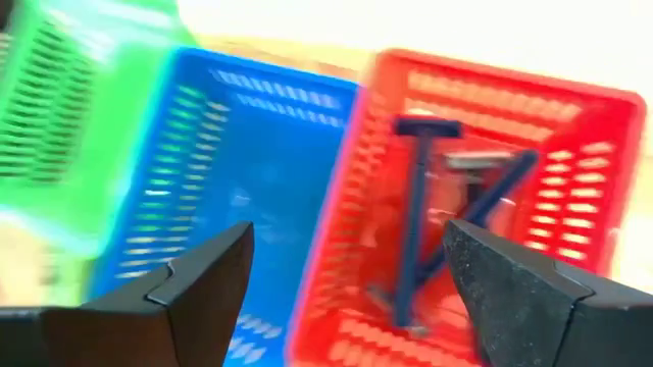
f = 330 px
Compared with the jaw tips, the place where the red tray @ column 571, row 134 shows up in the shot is higher.
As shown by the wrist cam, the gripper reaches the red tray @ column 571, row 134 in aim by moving up.
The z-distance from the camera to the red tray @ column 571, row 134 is 16.4 cm.
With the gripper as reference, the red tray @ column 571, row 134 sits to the right.
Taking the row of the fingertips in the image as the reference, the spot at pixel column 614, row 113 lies above it.
